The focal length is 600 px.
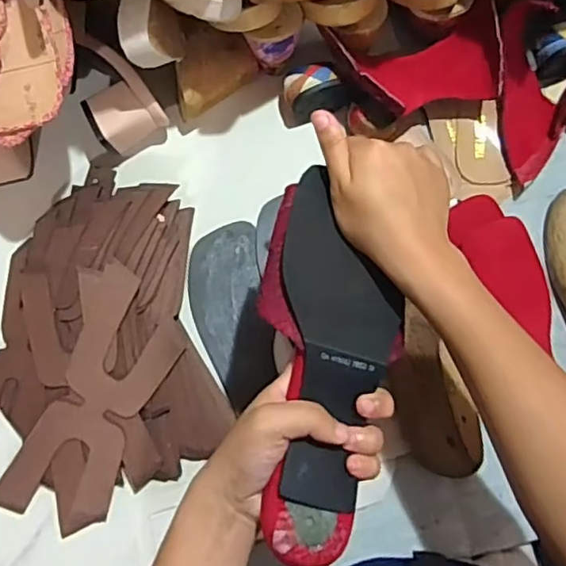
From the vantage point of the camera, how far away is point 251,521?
0.386m

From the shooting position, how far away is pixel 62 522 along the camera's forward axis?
0.511 meters

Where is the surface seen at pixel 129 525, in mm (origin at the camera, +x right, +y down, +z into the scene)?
(-125, 191, 521)

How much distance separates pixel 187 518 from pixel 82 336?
178 mm

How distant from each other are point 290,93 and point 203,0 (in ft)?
0.443

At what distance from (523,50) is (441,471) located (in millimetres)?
402

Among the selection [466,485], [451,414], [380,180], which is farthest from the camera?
[466,485]

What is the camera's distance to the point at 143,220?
51.5 cm

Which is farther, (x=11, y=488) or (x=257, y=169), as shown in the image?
(x=257, y=169)

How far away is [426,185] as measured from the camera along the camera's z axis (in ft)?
1.227

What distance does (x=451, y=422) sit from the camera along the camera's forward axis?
481 millimetres

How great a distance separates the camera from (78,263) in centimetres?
49.8

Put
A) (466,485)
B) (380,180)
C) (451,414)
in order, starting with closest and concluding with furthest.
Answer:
1. (380,180)
2. (451,414)
3. (466,485)

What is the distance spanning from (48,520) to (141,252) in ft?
0.742

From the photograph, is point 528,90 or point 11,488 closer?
point 11,488

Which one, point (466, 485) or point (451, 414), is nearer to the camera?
point (451, 414)

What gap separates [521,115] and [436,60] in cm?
10.0

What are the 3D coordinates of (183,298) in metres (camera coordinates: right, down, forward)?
(-0.091, 0.011, 0.548)

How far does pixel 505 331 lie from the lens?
1.176 feet

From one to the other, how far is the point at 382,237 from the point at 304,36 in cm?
32.6

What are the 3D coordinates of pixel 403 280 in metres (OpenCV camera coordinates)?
(0.072, -0.004, 0.364)

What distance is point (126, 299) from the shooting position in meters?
0.498

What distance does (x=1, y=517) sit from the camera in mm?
511
